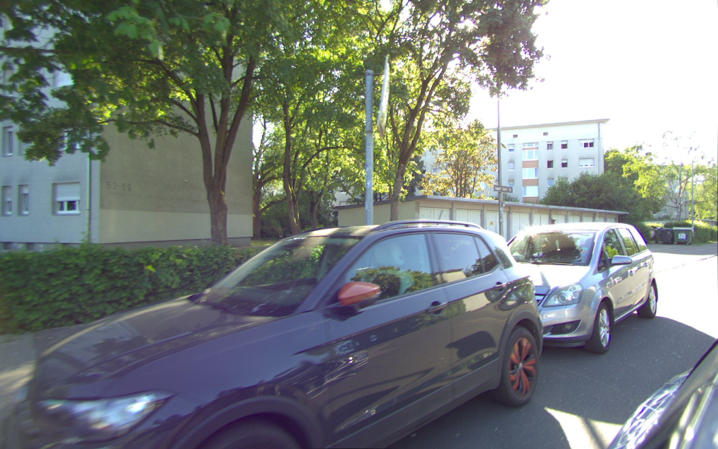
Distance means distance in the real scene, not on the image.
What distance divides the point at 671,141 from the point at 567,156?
14556mm

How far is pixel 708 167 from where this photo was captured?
48.3 meters

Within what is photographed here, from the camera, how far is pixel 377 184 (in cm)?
2720

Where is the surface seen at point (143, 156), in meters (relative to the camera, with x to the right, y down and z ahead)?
(-9.71, -2.84, 17.14)

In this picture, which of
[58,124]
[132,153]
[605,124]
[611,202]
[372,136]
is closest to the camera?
[372,136]

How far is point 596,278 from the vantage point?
4.57 metres

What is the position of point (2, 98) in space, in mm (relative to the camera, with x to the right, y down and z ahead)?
(-6074, -2010, 6400)

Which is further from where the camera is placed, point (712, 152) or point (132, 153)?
point (712, 152)

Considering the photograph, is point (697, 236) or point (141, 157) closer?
point (141, 157)

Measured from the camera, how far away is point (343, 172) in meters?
29.3

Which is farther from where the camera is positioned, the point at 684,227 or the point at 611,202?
the point at 611,202

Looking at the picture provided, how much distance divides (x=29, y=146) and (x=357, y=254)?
1249 cm

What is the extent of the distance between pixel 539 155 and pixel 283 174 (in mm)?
49657

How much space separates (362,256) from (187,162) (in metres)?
18.8

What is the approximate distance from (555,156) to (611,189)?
798 inches

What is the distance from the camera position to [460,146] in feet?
44.9

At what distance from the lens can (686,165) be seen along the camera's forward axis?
51.8 meters

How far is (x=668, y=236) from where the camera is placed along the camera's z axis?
105ft

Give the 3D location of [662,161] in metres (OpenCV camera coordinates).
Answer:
(46.16, -8.49, 55.65)

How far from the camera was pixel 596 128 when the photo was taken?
173ft

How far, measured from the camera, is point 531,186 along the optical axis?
6064 cm

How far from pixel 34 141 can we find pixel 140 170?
20.7ft

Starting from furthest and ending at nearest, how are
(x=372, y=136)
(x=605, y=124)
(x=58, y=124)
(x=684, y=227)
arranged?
(x=605, y=124) → (x=684, y=227) → (x=58, y=124) → (x=372, y=136)
